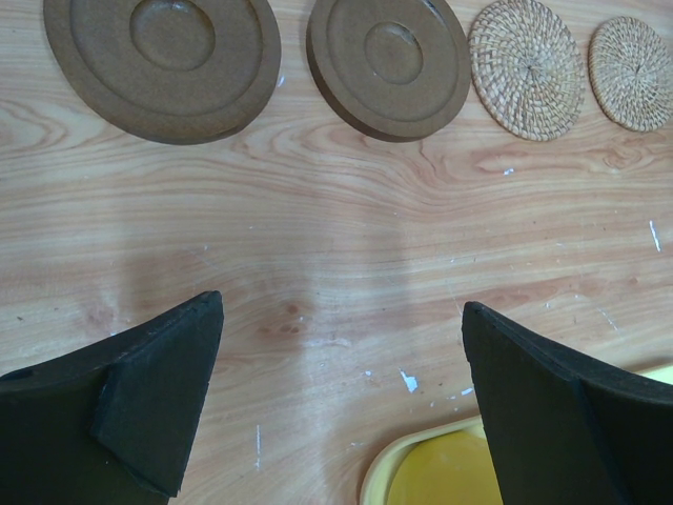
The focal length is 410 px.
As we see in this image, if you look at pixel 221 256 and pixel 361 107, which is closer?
pixel 221 256

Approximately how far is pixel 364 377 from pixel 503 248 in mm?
129

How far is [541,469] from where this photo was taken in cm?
8.9

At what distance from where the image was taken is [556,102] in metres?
0.301

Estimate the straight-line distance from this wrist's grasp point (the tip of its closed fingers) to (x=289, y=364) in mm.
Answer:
87

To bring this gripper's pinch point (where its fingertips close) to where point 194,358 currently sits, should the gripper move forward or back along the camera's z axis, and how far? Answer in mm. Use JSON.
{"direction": "back", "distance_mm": 27}

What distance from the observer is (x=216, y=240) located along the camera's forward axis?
21.3cm

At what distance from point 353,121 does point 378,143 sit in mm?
21

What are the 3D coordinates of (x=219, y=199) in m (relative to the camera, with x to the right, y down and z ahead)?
(-0.065, -0.030, 0.215)

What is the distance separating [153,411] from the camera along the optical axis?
9.7cm

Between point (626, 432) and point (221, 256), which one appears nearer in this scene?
point (626, 432)

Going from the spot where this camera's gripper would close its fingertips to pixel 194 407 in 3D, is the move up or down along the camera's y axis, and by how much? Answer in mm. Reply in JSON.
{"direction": "down", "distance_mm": 27}

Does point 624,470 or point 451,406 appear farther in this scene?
point 451,406

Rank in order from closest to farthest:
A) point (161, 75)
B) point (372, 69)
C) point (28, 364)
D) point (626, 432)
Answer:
point (626, 432), point (28, 364), point (161, 75), point (372, 69)

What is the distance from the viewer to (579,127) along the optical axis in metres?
0.315

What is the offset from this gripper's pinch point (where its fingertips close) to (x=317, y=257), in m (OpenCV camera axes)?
(-0.014, -0.018, 0.083)

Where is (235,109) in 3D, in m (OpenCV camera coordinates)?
(-0.056, -0.076, 0.212)

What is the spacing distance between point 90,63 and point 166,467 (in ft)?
0.602

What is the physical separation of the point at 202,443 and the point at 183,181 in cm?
13.2

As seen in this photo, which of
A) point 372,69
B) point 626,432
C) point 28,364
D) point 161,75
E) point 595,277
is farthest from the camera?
point 595,277

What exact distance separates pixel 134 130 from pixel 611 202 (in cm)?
33.7

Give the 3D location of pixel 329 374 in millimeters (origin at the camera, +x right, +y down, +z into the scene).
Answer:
(-7, 65, 229)

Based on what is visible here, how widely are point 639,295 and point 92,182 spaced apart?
15.15 inches

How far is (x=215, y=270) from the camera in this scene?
212 millimetres

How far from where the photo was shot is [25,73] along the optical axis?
0.189 meters

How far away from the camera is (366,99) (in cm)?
24.1

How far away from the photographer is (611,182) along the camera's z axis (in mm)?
323
